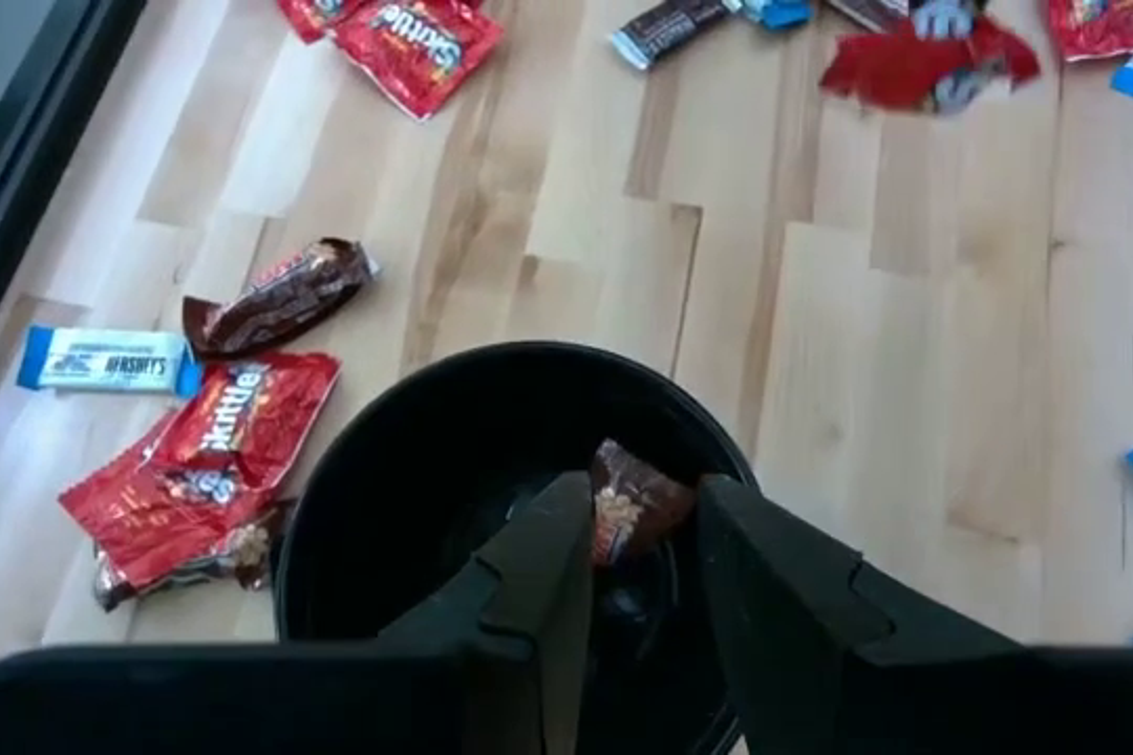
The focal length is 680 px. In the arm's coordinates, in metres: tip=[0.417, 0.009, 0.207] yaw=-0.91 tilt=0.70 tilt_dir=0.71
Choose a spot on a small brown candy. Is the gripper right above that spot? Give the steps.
Small brown candy: pixel (632, 504)
Going straight down, the gripper lands at: (627, 585)
Gap right in the image ≈ 0.002 m
Gap up in the image ≈ 0.025 m
Image right, in the arm's axes = (cos(yaw), sin(yaw)) = (cos(-0.91), sin(-0.91)) = (0.614, -0.790)
Image up, in the arm's axes = (-sin(yaw), cos(yaw)) = (0.790, 0.614)
Move = gap right × image right + gap up × image up = 0.002 × (0.614, -0.790) + 0.025 × (0.790, 0.614) = (0.021, 0.014) m
Goal = tip + move = (0.417, 0.009) + (0.021, 0.014) = (0.438, 0.023) m
Distance to move = √(0.021² + 0.014²) = 0.025 m
Lined up (within 0.02 m)? 0.025 ≥ 0.02, so no
